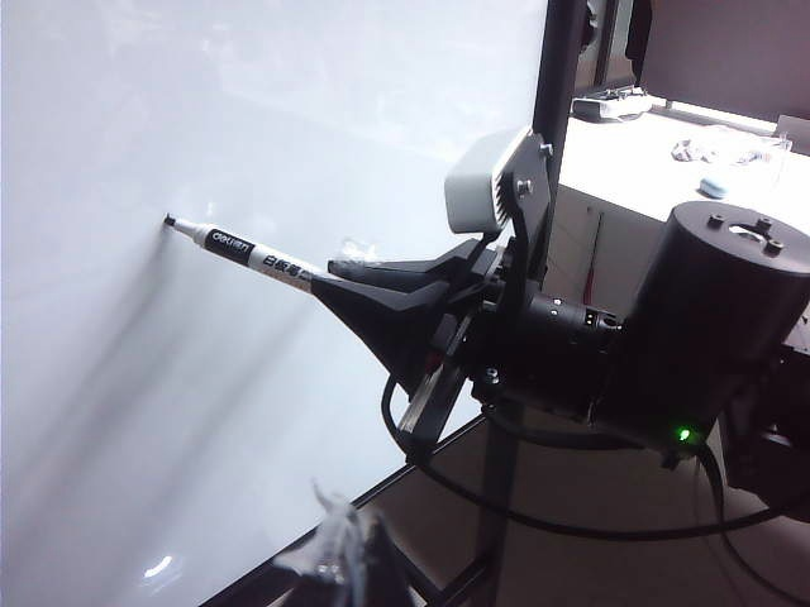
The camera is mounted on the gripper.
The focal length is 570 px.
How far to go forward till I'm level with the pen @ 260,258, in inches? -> Approx. 8.5 inches
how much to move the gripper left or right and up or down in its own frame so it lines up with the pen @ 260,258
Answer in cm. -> 7.6 centimeters to the left, 4.8 centimeters down
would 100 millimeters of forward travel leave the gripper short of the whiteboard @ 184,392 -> Yep
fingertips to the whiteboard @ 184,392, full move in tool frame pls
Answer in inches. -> 6.0 inches to the left, 6.5 inches down, 9.9 inches forward
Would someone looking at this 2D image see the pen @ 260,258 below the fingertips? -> Nope
